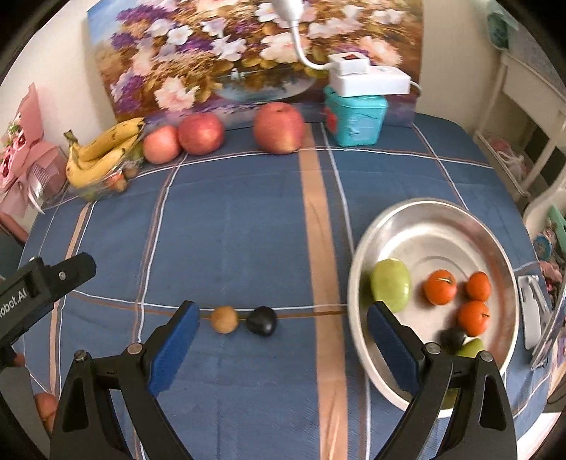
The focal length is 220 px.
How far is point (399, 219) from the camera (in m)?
0.207
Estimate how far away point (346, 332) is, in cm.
18.2
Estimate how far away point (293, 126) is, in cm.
26.2
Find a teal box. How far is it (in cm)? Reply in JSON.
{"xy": [354, 120], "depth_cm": 25.7}
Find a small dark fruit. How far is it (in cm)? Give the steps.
Location: (262, 320)
Edges: (248, 315), (276, 326)
Apparent size = √((276 - 248)² + (326 - 315)²) = 30 px
True size ≈ 2.6 cm
Distance from the camera = focal length · true size / apparent size = 220 · 2.6 / 30 = 19.1 cm
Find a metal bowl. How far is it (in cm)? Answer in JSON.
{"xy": [429, 234], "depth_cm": 21.6}
